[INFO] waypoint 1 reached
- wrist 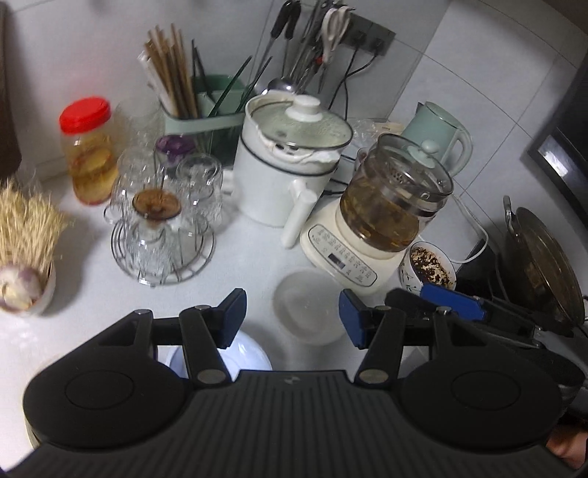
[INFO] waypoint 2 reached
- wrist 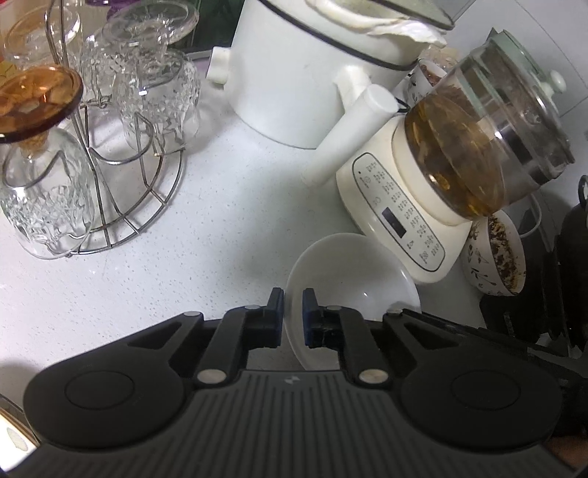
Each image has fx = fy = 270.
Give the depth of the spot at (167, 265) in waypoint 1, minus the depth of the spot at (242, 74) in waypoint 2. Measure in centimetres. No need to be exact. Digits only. 15
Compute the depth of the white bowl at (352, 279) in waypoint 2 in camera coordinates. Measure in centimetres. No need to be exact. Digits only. 21
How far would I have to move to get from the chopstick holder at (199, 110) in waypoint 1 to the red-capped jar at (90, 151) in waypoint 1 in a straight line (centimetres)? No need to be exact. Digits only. 20
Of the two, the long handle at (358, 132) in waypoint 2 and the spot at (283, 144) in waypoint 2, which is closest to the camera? long handle at (358, 132) in waypoint 2
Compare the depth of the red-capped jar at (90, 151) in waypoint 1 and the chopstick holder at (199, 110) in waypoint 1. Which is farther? chopstick holder
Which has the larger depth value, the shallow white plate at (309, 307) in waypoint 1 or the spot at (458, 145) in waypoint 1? spot at (458, 145) in waypoint 1
